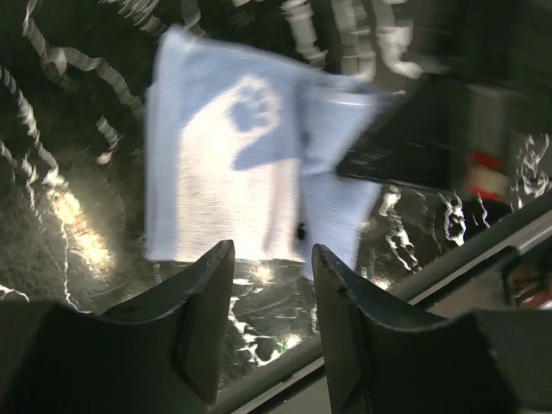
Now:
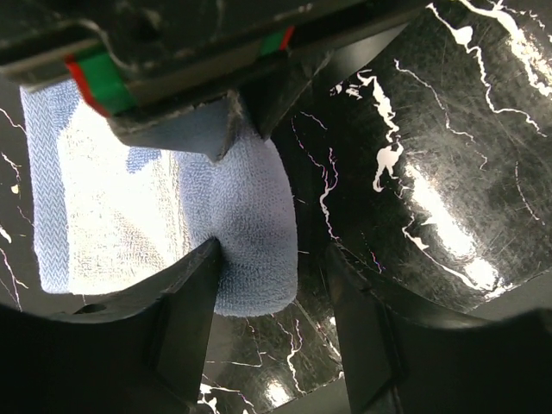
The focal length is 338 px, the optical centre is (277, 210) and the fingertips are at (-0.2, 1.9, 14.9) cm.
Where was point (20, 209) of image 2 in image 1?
[106, 176]
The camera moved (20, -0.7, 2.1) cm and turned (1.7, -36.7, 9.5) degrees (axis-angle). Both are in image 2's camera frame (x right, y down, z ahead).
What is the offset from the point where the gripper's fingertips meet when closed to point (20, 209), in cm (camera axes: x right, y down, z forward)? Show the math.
In image 1: (106, 176)
Lens distortion: small
With the camera's turn undone = (106, 176) rotated by (-1.7, 36.7, -9.5) degrees = (333, 198)
Disparity in x = 333 − 20 = 313 px
Pixels from centre = 333 − 277 = 56 px
Depth = (focal length × move right − pixels from centre × move ahead) ÷ disparity = (338 × 20 − 56 × 2.1) ÷ 313 = (6760 − 117.6) ÷ 313 = 6642.4 ÷ 313 = 21.2 cm
Right of the camera ≈ -16.4 cm
Down from the camera ≈ -0.1 cm
From the fingertips = (right, down, depth) − fingertips = (-16.4, -0.1, 21.2) − (-0.2, 1.9, 14.9) = (-16.2, -2.0, 6.3) cm
Between the fingers? no
